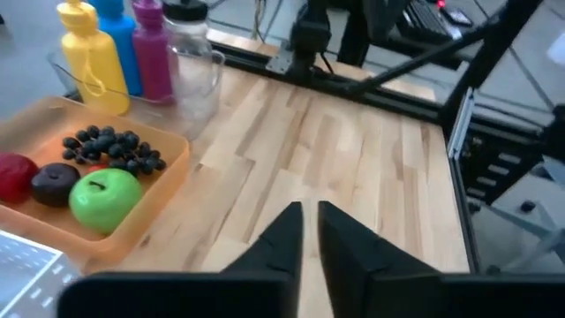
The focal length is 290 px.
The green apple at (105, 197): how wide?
Around 3 inches, I'd say.

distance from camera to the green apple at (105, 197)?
It's roughly 13 inches from the lens.

